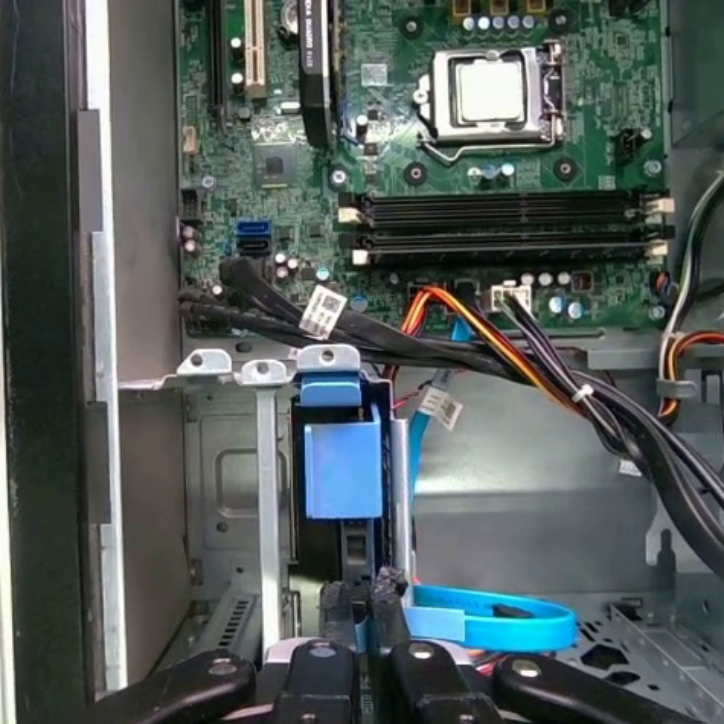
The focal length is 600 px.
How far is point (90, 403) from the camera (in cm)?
15.5
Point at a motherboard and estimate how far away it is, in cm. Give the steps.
Location: (381, 148)
Opposite edges: (180, 166), (665, 166)
Apparent span = 665 - 180 = 485 px
Real span: about 24.5 cm
Depth = focal length * real span / apparent span = 600 * 24.5 / 485 = 30.3 cm
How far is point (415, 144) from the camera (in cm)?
30.4
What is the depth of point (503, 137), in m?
0.300
